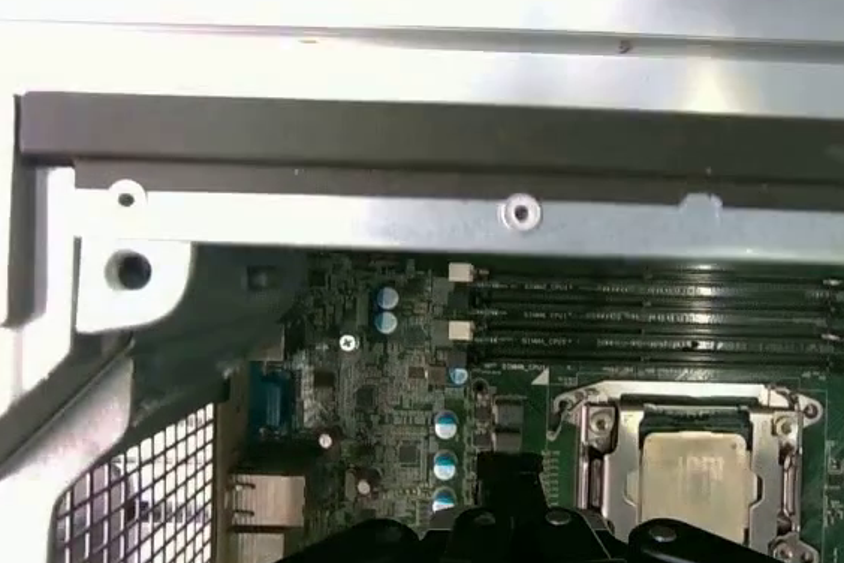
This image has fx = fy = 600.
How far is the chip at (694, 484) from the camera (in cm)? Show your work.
Physical span ≈ 4.2 cm
Edge pixels: (640, 480), (752, 489)
Apparent span = √((752 - 640)² + (489 - 480)²) = 112 px
Distance = focal length · physical span / apparent span = 600 · 4.2 / 112 = 22.5 cm
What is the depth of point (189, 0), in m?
0.245
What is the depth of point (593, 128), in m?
0.074
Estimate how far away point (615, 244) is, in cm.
7.5
